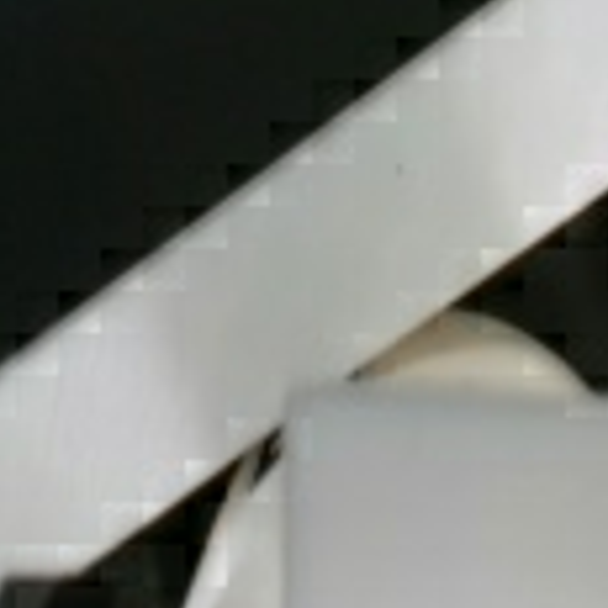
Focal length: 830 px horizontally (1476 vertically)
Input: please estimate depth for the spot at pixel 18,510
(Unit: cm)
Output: 13.6 cm
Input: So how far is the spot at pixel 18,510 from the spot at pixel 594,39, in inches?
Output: 3.8 in
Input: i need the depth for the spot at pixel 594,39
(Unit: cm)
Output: 11.7 cm
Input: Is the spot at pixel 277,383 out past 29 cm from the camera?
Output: no
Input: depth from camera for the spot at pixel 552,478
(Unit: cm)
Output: 8.3 cm
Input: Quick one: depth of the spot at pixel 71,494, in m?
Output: 0.135 m
